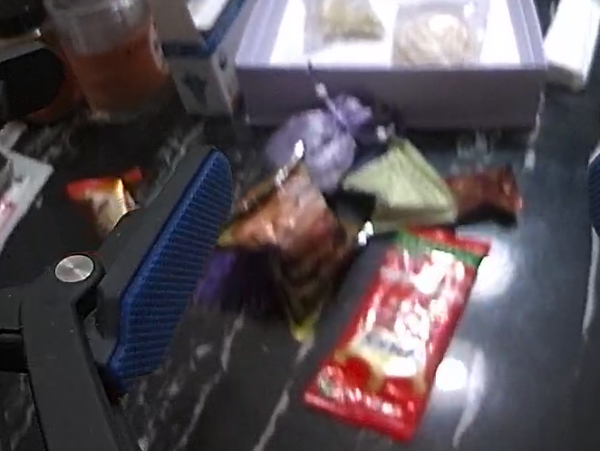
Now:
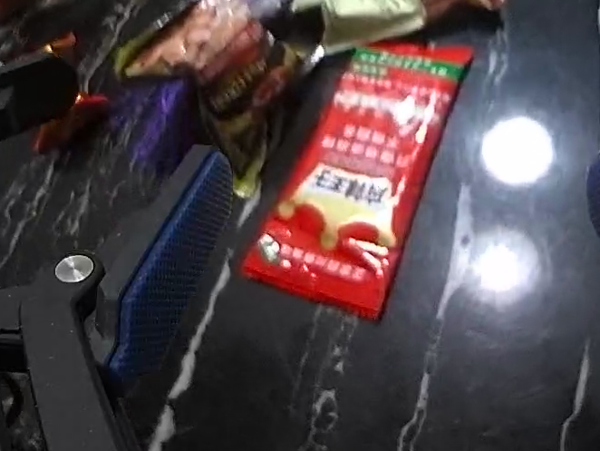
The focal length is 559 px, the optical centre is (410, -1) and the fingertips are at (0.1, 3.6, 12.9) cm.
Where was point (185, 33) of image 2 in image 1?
[272, 217]
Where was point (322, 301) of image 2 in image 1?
[365, 426]
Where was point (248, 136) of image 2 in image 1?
[311, 296]
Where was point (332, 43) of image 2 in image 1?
[378, 222]
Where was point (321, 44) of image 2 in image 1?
[369, 222]
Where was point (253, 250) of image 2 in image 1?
[311, 385]
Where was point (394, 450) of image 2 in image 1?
out of view
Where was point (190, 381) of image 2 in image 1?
out of view
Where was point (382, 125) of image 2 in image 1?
[417, 298]
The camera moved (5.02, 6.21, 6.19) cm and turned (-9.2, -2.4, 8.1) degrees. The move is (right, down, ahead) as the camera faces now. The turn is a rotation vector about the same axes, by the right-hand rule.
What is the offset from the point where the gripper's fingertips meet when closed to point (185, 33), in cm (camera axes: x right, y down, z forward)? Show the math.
Same point in image 1: (272, 217)
Lens distortion: significant, but it mostly cancels in the depth
Corrected for the turn = (272, 217) rotated by (9.2, 2.4, -8.1) degrees = (327, 132)
Shift in x = 327 − 185 = 142 px
Pixels from centre = 327 − 410 = -83 px
Depth = (focal length × move right − pixels from centre × move ahead) / shift = (559 × 5.02 − (-83) × 6.19) / 142 = (2806.18 − (-513.77)) / 142 = 3319.95 / 142 = 23.4 cm
Right of the camera ≈ -10.0 cm
Down from the camera ≈ 1.5 cm
Offset = (right, down, depth) − fingertips = (-10.0, 1.5, 23.4) − (0.1, 3.6, 12.9) = (-10.1, -2.1, 10.5) cm
Would closing now pinch that exact spot? no
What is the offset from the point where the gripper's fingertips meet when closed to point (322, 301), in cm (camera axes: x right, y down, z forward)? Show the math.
Same point in image 1: (365, 426)
Lens distortion: too large to triangulate
Estimated depth ≈ 19.4 cm
Right of the camera ≈ -3.4 cm
Down from the camera ≈ 11.8 cm
Offset = (right, down, depth) − fingertips = (-3.4, 11.8, 19.4) − (0.1, 3.6, 12.9) = (-3.5, 8.2, 6.5) cm
Would closing now pinch that exact spot? no
